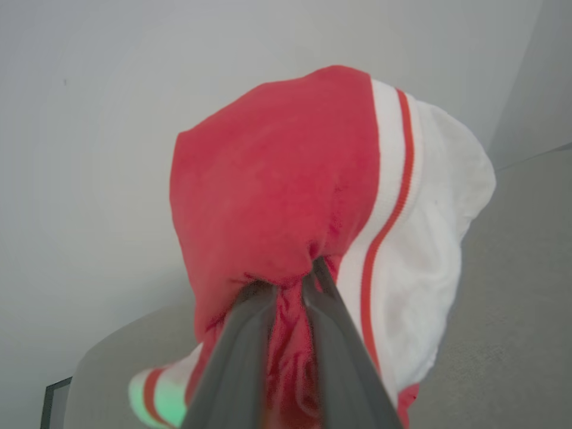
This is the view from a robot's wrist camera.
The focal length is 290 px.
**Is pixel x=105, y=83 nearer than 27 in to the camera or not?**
yes

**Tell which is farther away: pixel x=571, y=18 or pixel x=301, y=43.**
pixel x=571, y=18

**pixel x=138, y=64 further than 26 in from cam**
no

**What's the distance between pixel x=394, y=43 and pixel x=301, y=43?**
Close to 5.7 in.

